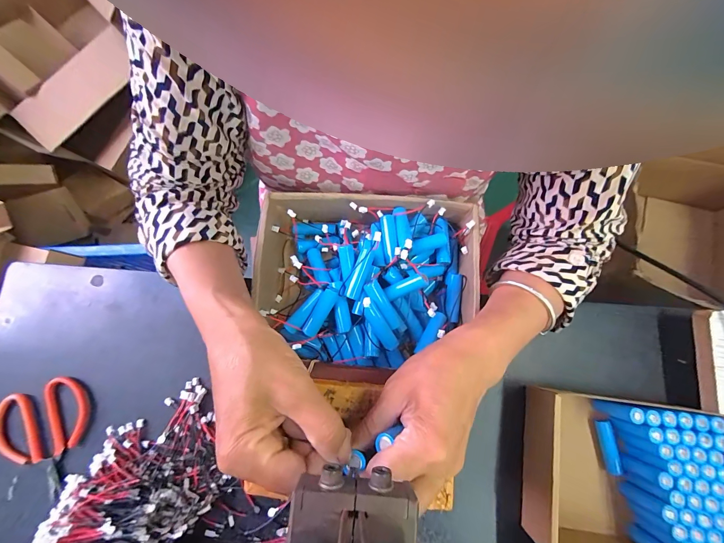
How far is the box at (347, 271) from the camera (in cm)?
31.8
